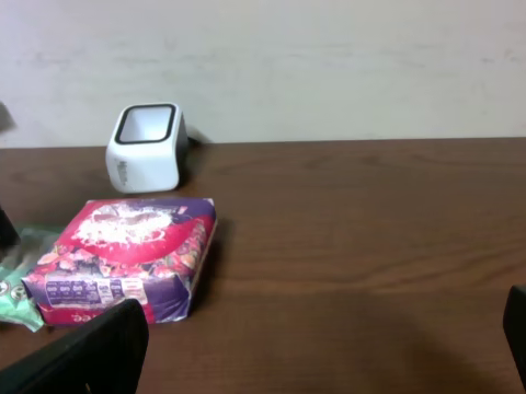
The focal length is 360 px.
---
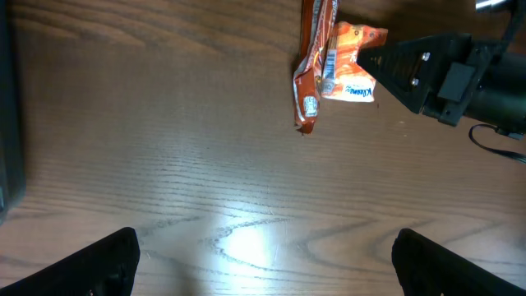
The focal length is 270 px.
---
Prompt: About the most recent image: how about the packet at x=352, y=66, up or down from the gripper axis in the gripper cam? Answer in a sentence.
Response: In the gripper's camera frame, the direction toward the packet at x=352, y=66 is up.

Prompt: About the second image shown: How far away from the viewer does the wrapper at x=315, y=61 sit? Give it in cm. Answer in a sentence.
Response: The estimated depth of the wrapper at x=315, y=61 from the camera is 25.3 cm.

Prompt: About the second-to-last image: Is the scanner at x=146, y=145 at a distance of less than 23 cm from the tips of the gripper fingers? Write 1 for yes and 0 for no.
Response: 0

